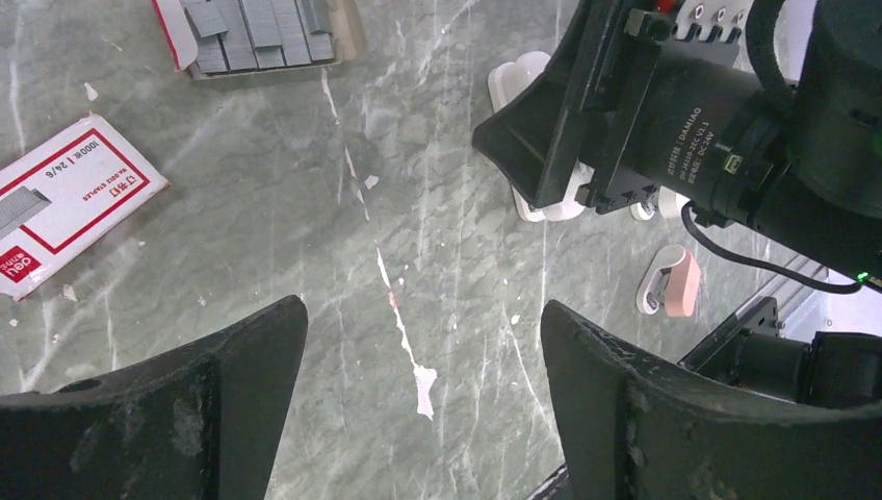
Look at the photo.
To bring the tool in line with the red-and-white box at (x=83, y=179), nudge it left.
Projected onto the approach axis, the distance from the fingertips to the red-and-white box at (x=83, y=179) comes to 4.7 cm.
